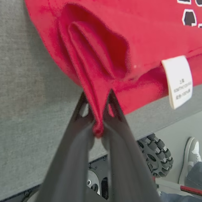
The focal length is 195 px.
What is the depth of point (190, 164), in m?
0.96
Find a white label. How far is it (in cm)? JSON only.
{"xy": [176, 82], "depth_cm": 12.0}
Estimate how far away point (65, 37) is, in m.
0.10
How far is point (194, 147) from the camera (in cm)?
98.7
